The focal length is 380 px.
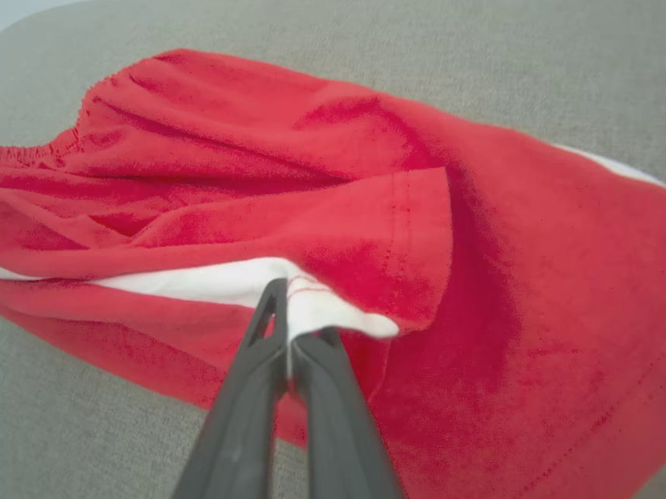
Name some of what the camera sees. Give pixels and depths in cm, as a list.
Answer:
- garment [504,281]: 13.9 cm

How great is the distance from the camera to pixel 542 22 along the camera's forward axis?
0.702 feet

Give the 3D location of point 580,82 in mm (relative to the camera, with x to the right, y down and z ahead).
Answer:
(115, -77, 185)

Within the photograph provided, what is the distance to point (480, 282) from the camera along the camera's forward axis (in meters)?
0.14

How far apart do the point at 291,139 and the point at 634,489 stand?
180mm

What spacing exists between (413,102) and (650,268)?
110 millimetres

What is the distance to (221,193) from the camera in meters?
0.19

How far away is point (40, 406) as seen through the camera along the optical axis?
164 millimetres

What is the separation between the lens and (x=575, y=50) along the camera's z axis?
0.20m

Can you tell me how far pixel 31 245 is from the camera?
16.6cm

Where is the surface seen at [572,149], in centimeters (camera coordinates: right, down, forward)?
(9.9, -4.1, 16.5)

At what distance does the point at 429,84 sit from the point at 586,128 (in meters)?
0.07

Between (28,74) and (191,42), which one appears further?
(28,74)

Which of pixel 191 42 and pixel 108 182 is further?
pixel 191 42

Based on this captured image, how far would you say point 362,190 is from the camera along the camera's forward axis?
0.15 m

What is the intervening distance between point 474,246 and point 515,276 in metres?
0.02

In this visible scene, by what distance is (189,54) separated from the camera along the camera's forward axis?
0.22 m

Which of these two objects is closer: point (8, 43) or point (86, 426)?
point (86, 426)
